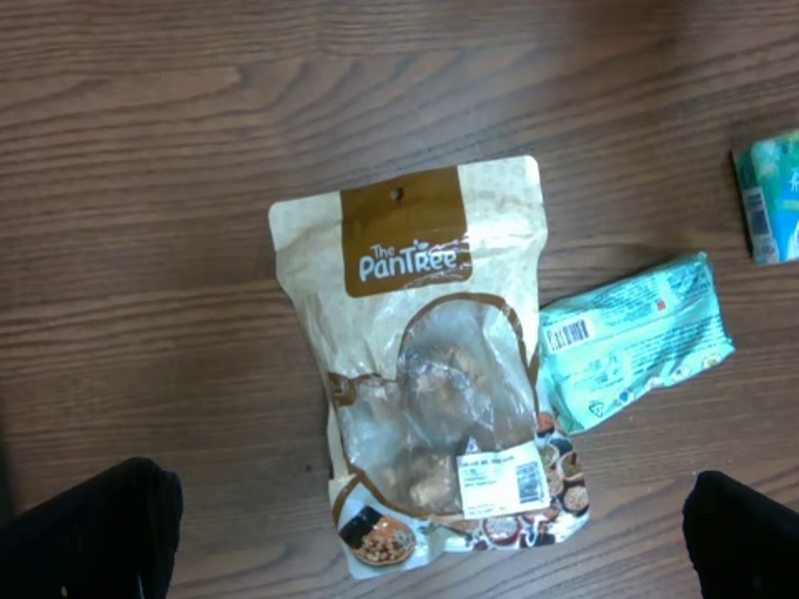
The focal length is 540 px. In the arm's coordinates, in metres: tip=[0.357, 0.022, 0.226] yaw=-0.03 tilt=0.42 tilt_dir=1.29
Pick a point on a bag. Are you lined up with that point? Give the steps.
Bag: pixel (430, 383)
Going straight down, the gripper lands at: (387, 344)
Offset right in the image ≈ 0.025 m
Offset up in the image ≈ -0.022 m
Image right, in the arm's axes = (cos(yaw), sin(yaw)) = (cos(-0.03), sin(-0.03)) = (1.000, -0.030)
Image up, in the arm's axes = (-sin(yaw), cos(yaw)) = (0.030, 1.000)
Move = offset right × image right + offset up × image up = 0.025 × (1.000, -0.030) + (-0.022) × (0.030, 1.000) = (0.024, -0.023) m
Goal = tip + move = (0.357, 0.022) + (0.024, -0.023) = (0.381, -0.001) m
Distance to move = √(0.024² + (-0.023)²) = 0.033 m
Lined up (within 0.02 m)? 0.033 ≥ 0.02, so no
